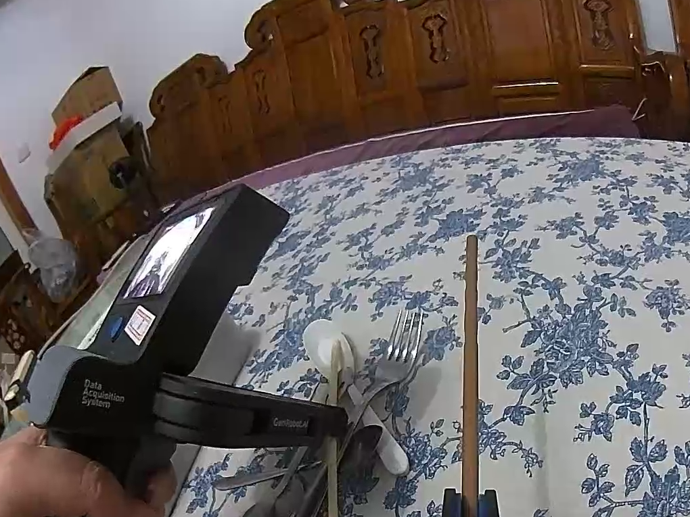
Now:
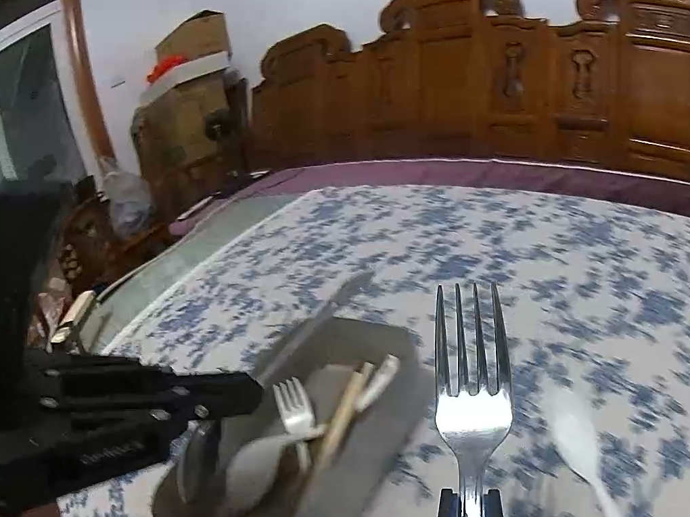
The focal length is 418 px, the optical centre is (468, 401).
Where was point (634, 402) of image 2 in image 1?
[410, 307]
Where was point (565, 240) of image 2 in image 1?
[387, 192]
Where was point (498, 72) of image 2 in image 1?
[360, 57]
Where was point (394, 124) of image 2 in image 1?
[277, 130]
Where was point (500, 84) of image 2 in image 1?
[364, 68]
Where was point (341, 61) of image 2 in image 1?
[219, 84]
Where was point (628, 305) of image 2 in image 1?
[427, 229]
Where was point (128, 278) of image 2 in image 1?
[63, 330]
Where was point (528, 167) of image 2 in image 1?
[401, 137]
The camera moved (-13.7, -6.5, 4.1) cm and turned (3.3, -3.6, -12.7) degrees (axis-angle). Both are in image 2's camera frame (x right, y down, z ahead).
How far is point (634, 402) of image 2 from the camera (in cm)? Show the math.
Same point in image 1: (410, 307)
Lens distortion: too large to triangulate
Estimated depth ~ 29.9 cm
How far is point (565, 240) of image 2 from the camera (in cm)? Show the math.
Same point in image 1: (387, 192)
Lens distortion: too large to triangulate
Estimated depth ~ 48.3 cm
